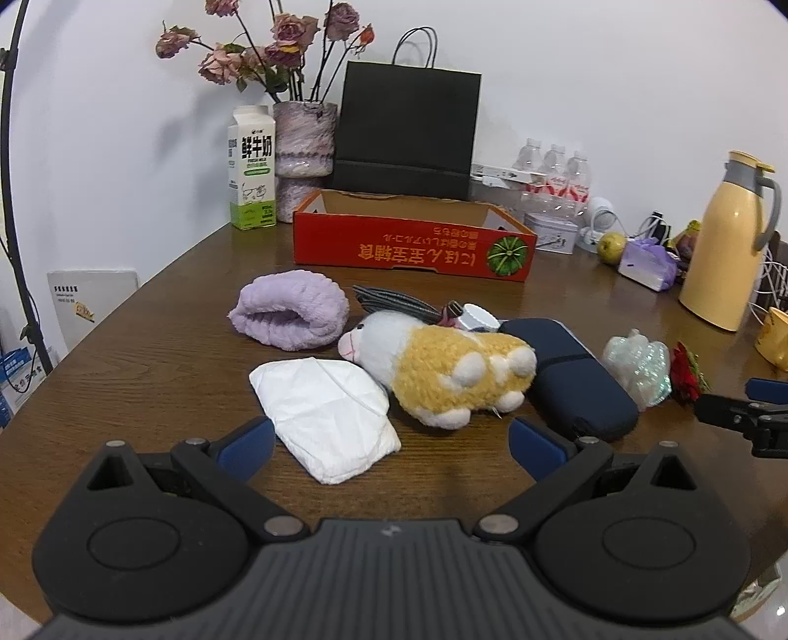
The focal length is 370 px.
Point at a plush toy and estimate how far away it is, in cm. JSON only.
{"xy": [442, 374], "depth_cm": 20.1}
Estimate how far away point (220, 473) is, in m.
0.076
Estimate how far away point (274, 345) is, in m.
0.294
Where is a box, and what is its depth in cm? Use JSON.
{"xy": [340, 227], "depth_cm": 44.1}
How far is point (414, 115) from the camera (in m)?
0.580
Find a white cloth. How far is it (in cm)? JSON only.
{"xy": [326, 409], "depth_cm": 22.0}
